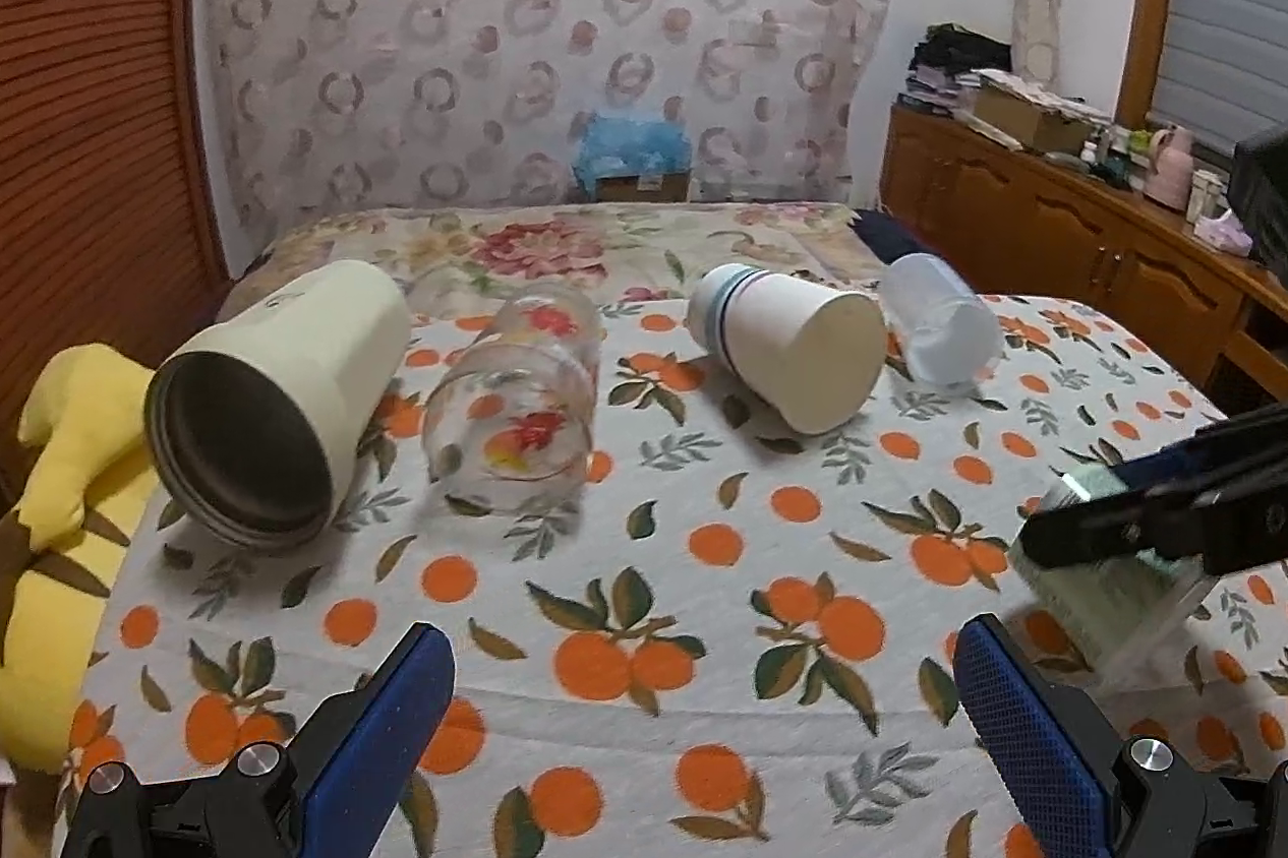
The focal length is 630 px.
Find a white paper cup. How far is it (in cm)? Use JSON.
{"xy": [810, 348], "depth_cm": 26.5}
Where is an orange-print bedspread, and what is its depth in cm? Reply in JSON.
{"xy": [703, 824], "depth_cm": 15.3}
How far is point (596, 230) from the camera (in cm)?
125.2
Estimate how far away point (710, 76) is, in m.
1.86
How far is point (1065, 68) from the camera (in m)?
1.65
